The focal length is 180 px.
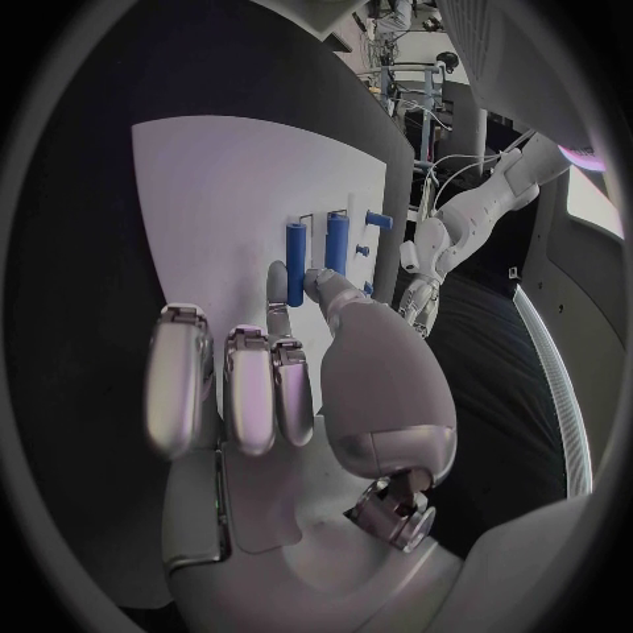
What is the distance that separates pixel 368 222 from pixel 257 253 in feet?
0.68

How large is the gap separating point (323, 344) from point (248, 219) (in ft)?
0.61

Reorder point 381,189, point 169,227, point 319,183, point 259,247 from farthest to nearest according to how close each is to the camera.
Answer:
point 381,189, point 319,183, point 259,247, point 169,227

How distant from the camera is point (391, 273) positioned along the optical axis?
57.3cm

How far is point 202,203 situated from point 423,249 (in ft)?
1.34

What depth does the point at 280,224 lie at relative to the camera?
148 millimetres

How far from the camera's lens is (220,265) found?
0.12 meters

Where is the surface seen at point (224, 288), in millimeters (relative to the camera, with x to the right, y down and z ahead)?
(-65, -17, 123)

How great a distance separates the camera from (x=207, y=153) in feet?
0.27

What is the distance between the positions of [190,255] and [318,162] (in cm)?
14.5

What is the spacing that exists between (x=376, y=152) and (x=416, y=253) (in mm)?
198

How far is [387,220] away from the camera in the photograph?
0.820 feet

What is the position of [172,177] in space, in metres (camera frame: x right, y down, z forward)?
(-0.080, -0.064, 0.071)

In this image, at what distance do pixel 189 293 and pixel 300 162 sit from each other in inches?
5.17

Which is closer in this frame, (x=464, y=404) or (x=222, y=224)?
(x=222, y=224)

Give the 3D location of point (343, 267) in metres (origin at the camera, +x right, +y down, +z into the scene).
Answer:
(0.036, -0.044, 0.197)

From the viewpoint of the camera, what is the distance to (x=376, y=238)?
1.151 ft

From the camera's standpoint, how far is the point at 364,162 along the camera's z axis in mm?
233

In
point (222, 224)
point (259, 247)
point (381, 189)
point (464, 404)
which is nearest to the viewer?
point (222, 224)

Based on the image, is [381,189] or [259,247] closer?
[259,247]

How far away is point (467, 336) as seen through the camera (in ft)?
4.16

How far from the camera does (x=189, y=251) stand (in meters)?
0.09

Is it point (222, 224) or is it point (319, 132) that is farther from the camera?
point (319, 132)
